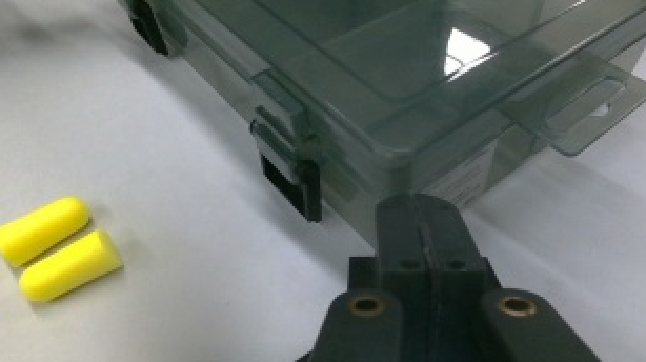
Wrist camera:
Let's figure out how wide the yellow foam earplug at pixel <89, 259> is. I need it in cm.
approx. 1.1 cm

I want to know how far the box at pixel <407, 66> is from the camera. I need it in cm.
approx. 12.2 cm

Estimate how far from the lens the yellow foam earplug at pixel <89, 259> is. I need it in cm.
approx. 12.8 cm

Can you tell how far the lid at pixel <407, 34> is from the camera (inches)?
approx. 5.2 in

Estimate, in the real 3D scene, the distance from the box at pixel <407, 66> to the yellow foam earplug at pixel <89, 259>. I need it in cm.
approx. 10.3 cm

